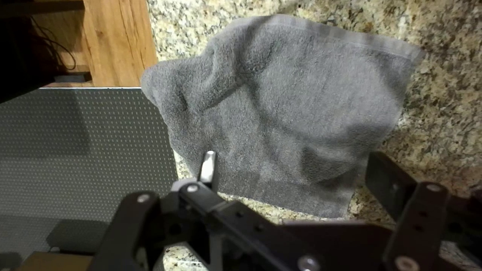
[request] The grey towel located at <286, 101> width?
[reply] about 0.362 m
